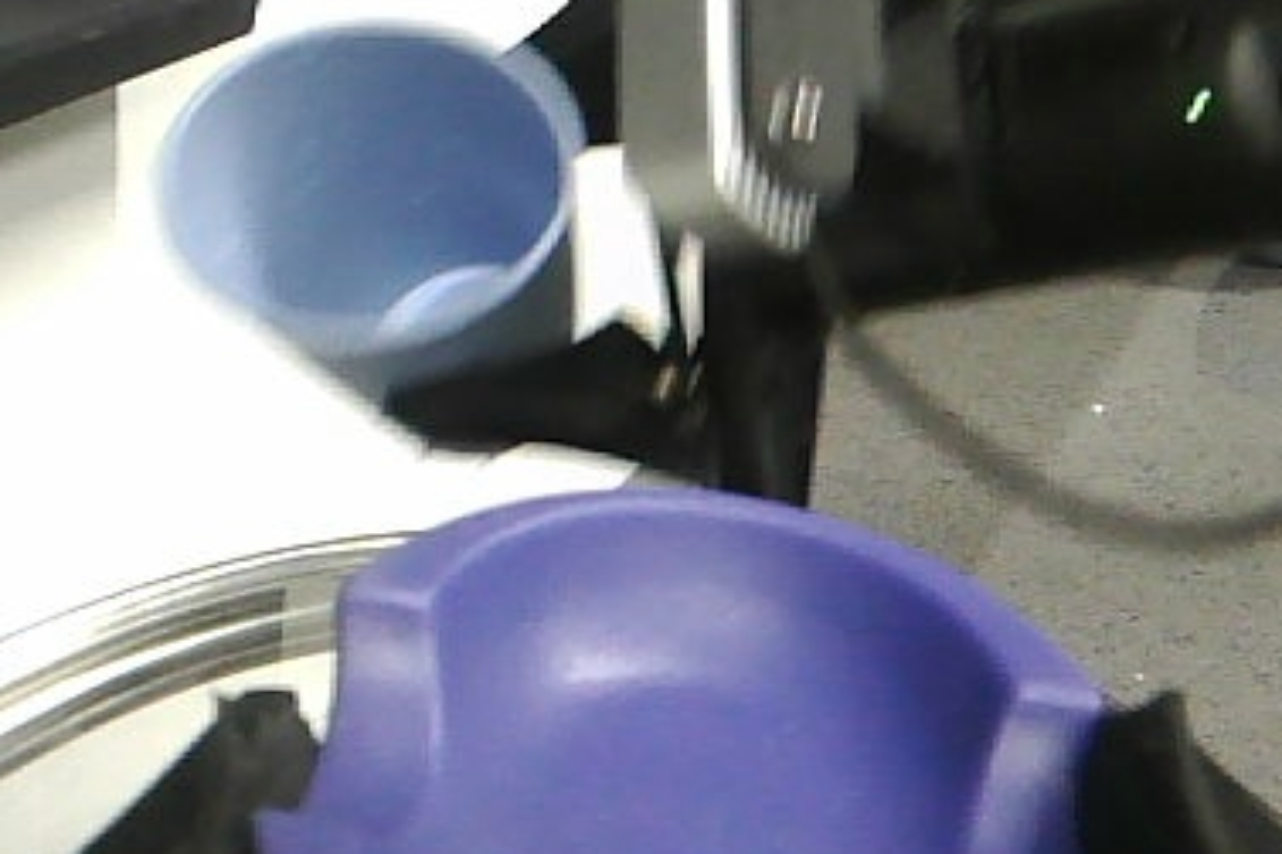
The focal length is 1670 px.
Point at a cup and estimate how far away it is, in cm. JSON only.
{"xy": [362, 182], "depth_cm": 37.9}
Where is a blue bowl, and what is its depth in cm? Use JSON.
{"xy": [681, 852], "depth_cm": 11.6}
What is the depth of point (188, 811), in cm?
10.2
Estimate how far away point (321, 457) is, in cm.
67.6
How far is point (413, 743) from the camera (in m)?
0.11
